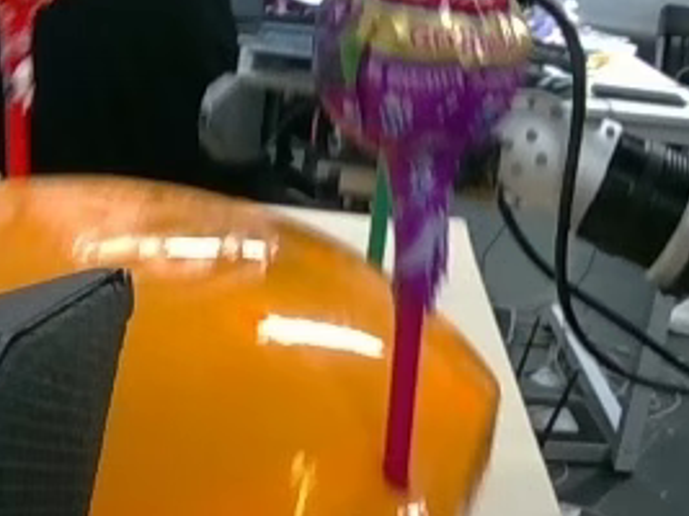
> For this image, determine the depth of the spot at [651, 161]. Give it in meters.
0.43 m
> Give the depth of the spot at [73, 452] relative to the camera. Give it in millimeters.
88 mm
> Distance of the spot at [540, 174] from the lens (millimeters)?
436 mm
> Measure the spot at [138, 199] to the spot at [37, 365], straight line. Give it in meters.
0.10 m
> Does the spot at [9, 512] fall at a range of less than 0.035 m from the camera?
No
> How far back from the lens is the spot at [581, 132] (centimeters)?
42 cm
